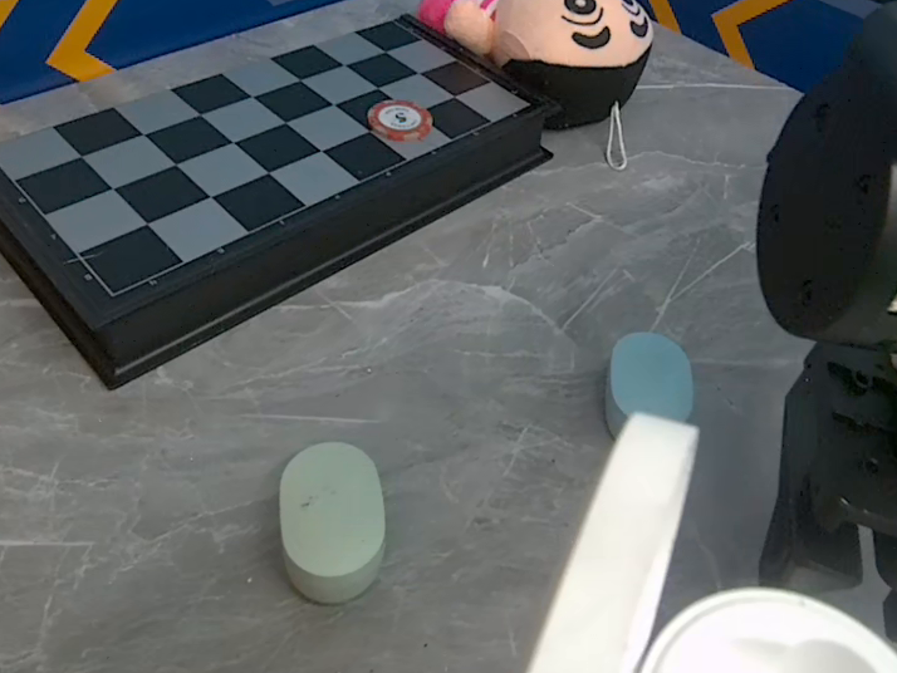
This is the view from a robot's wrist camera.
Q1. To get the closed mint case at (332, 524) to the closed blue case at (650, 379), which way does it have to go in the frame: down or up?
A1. up

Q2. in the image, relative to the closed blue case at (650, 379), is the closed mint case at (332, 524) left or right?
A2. left

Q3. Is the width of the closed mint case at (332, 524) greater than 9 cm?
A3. no

